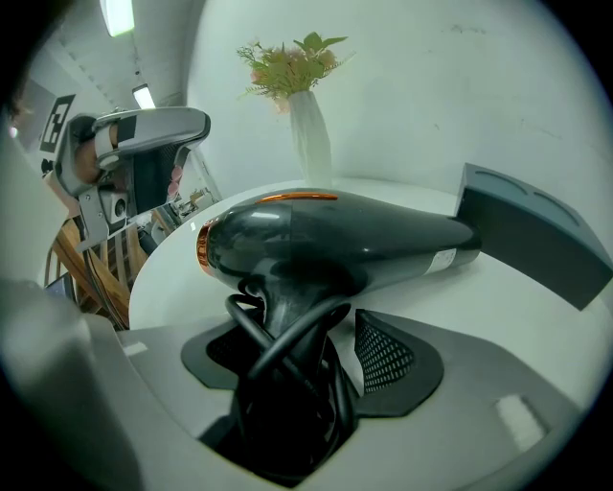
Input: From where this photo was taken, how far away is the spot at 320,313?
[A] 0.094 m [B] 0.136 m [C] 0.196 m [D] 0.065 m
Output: D
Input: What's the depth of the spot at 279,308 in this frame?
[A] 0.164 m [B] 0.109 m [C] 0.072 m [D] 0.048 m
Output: C
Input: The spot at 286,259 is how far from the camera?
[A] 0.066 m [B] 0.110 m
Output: A
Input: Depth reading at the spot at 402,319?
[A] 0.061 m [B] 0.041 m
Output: A
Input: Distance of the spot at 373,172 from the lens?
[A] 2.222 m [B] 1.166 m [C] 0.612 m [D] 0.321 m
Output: D
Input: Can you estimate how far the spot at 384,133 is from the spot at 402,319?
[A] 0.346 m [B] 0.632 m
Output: A
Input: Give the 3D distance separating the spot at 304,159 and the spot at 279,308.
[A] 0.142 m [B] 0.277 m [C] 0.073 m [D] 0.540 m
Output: B
